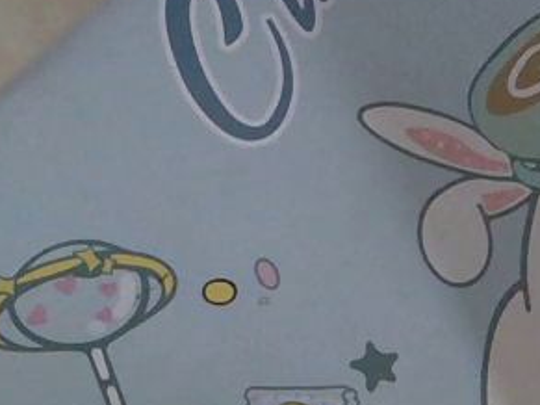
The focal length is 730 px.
[request] How far apart are the spot at pixel (425, 229) and the spot at pixel (526, 108) in real space, point to point?
[reply] 2.4 cm
[request] The spot at pixel (327, 104) — depth?
[reply] 9.4 cm
[request] dist the spot at pixel (427, 283) to the spot at pixel (327, 104)?
[reply] 2.6 cm
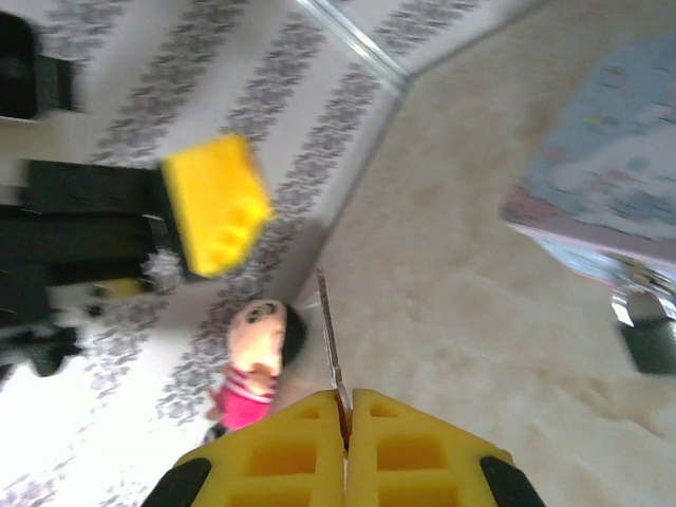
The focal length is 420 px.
[request] How far apart are the spot at pixel (365, 143) and the spot at pixel (525, 80) in real space, point to point?
[reply] 36.8 cm
[request] The spot at pixel (243, 20) — depth?
[reply] 68.1 cm
[request] dist the spot at pixel (575, 188) to the spot at pixel (143, 144)?
[reply] 61.2 cm
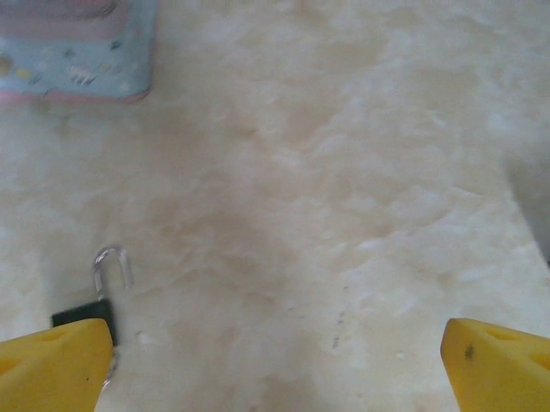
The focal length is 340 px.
[request] How far apart are the spot at pixel (3, 234) and the spot at pixel (188, 179) in real space, point to point?
[reply] 12.2 cm
[request] The spot at pixel (188, 179) — depth?
[reply] 23.5 cm
[request] dist the spot at pixel (18, 15) to the spot at pixel (546, 278)?
[reply] 35.7 cm
